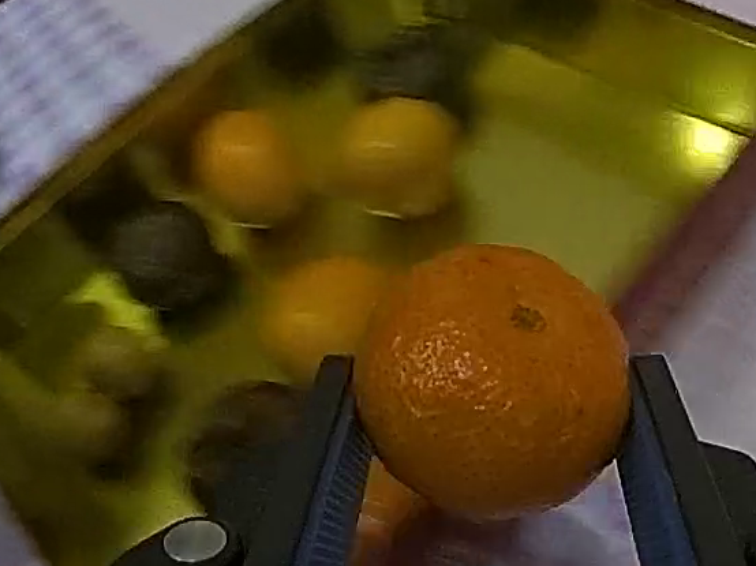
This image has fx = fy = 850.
[request] The orange at (494,362) less wide than 5.1 cm? Answer in JSON.
[reply] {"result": true}
[request] Seen from the camera, which is farther off, the orange at (494,362) or the tray? Answer in JSON.
[reply] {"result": "tray"}
